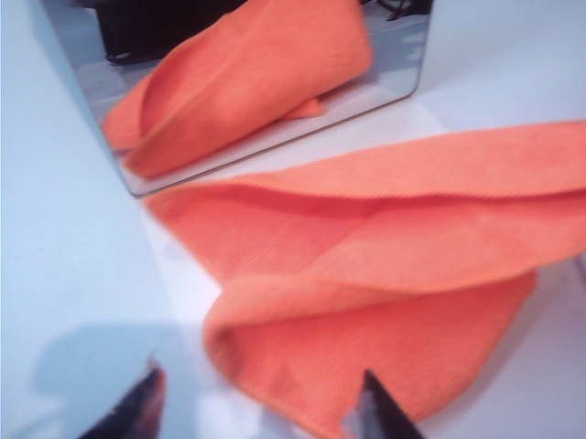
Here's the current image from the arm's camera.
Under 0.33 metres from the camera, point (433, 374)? Yes
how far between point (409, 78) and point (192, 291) Approx. 0.207 metres
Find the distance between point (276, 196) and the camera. Approx. 0.225 metres
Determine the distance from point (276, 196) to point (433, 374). Approx. 0.115 metres
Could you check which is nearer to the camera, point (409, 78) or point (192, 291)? Point (192, 291)
